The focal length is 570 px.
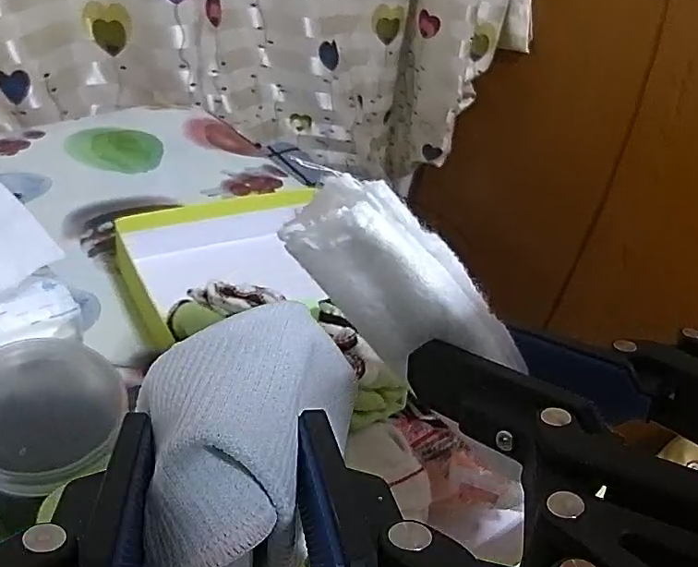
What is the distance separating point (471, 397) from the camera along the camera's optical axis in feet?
0.427

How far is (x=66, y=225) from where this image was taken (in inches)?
14.55

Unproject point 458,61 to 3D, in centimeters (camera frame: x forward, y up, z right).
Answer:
(90.6, 36.9, 19.8)

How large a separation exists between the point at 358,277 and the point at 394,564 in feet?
0.259

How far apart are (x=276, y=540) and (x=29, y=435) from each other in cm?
12.3

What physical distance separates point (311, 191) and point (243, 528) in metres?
0.344

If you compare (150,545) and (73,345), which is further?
(73,345)

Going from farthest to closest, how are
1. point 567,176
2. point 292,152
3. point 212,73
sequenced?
point 567,176, point 292,152, point 212,73

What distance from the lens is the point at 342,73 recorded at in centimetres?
86.5

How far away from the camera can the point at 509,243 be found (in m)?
1.081

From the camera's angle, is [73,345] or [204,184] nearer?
[73,345]

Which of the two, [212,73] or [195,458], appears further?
[212,73]

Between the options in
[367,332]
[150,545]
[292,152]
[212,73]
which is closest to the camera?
[150,545]

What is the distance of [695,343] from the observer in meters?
0.142

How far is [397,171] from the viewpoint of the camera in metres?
1.135

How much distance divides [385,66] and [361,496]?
95.4 centimetres

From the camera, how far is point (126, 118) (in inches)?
20.69

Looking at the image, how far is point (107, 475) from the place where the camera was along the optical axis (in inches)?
3.35

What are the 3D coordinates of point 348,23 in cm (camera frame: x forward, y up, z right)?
(83.7, 40.7, 1.4)

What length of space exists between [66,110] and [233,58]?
0.842 feet

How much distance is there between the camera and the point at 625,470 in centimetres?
9.4

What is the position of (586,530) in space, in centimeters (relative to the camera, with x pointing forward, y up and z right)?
(8.1, -3.9, 4.1)

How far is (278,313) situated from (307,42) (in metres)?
0.765
